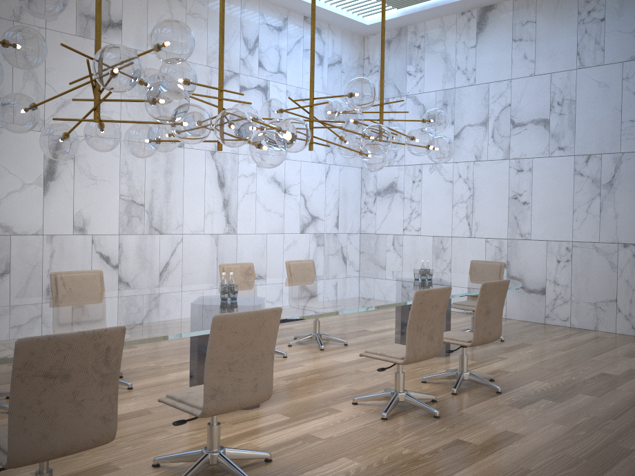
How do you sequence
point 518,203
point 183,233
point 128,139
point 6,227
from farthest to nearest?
1. point 518,203
2. point 183,233
3. point 6,227
4. point 128,139

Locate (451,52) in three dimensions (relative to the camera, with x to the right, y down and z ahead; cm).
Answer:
(226, -312, 1029)

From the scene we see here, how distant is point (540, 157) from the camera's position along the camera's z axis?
9.29m

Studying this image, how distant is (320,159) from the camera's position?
10.9 meters

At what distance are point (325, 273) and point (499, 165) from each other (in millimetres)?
3527

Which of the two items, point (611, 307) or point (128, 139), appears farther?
point (611, 307)

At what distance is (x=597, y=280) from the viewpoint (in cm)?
872

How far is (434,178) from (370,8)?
3260 millimetres

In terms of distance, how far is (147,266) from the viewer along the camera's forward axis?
844 cm

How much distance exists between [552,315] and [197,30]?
22.1 ft

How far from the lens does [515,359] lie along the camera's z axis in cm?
679

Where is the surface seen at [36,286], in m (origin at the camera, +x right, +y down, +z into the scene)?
(-3.40, 0.59, 7.36)

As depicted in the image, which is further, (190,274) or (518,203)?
(518,203)

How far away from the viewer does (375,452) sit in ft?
13.1

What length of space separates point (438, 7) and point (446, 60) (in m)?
0.89

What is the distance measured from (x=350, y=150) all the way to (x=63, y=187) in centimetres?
380

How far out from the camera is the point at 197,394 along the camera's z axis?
11.8 ft

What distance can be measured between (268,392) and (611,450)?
7.80 ft

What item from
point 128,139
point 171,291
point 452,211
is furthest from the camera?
point 452,211

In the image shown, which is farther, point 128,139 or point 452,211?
point 452,211

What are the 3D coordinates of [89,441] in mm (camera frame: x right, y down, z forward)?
(-1046, 935, 2808)

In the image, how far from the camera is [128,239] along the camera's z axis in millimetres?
8217

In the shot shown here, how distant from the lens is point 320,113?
6.09 metres
